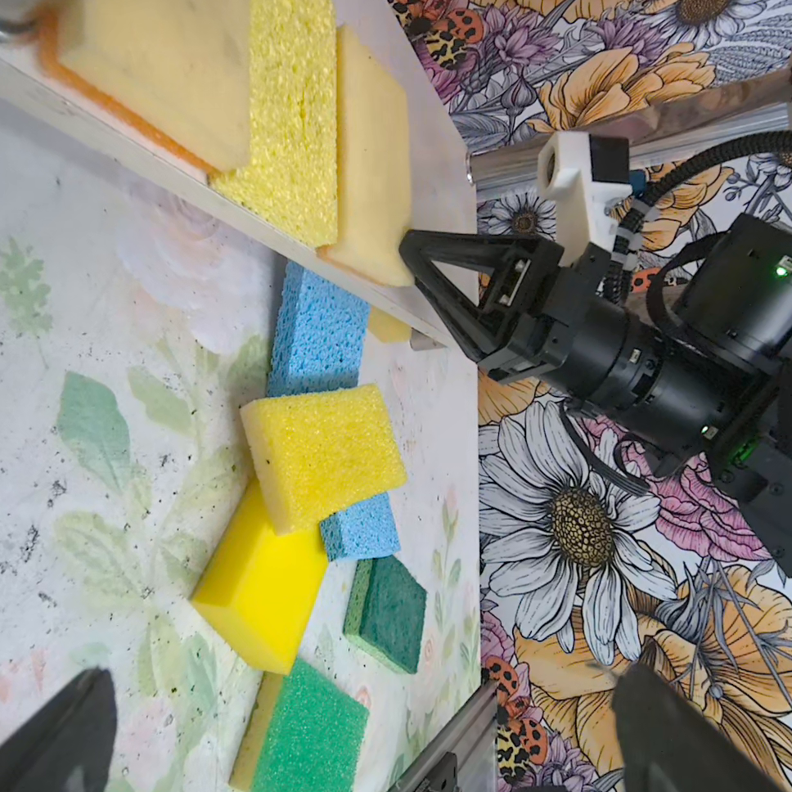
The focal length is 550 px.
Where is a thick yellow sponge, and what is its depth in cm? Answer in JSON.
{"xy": [325, 452], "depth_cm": 32.6}
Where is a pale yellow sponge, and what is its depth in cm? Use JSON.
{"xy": [374, 107], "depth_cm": 31.2}
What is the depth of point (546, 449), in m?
0.828
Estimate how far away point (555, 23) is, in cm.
63.0
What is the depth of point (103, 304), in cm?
24.6
